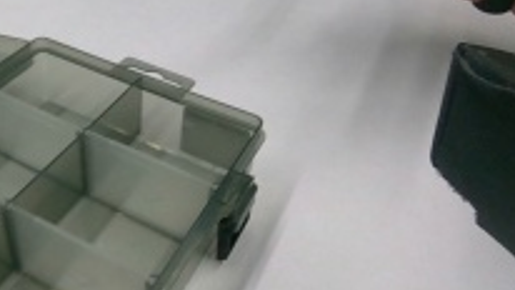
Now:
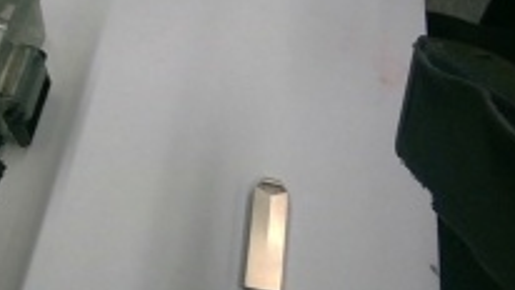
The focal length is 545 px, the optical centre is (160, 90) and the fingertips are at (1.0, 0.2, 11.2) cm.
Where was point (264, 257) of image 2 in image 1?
out of view
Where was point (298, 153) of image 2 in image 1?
out of view
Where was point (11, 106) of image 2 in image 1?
[227, 215]
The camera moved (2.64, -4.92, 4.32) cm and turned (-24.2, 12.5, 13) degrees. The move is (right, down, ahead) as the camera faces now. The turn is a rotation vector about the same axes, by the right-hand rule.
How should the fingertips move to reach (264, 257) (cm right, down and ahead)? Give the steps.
In image 1: out of view, so can't triangulate
Depth by eye ≈ 17.9 cm
Right of the camera = (x - centre x) · depth / focal length = (264 - 160) · 17.9 / 545 = 3.4 cm
Down from the camera = (y - centre y) · depth / focal length = (257 - 90) · 17.9 / 545 = 5.5 cm
From the fingertips = (right, down, depth) - fingertips = (3.4, 5.5, 17.9) - (1.0, 0.2, 11.2) = (2.4, 5.3, 6.7) cm
Between the fingers? no
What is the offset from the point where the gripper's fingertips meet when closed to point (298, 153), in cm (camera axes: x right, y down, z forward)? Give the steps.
In image 1: out of view, so can't triangulate
Depth by eye ≈ 20.1 cm
Right of the camera = (x - centre x) · depth / focal length = (298 - 160) · 20.1 / 545 = 5.1 cm
Down from the camera = (y - centre y) · depth / focal length = (153 - 90) · 20.1 / 545 = 2.3 cm
From the fingertips = (right, down, depth) - fingertips = (5.1, 2.3, 20.1) - (1.0, 0.2, 11.2) = (4.1, 2.1, 8.9) cm
Between the fingers? no
